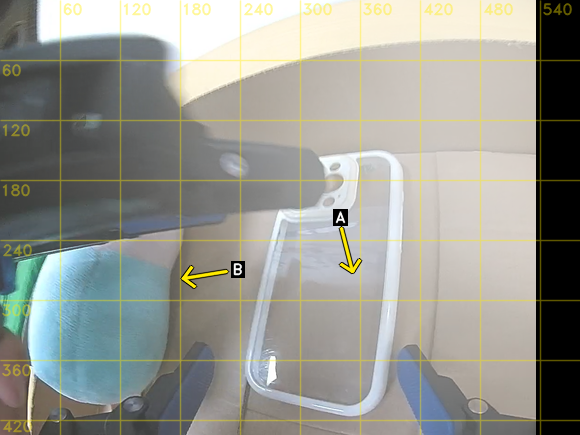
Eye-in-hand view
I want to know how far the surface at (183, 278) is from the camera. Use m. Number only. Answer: 0.209
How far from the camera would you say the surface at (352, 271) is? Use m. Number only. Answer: 0.143
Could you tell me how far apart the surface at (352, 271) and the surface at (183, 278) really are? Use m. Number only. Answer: 0.128
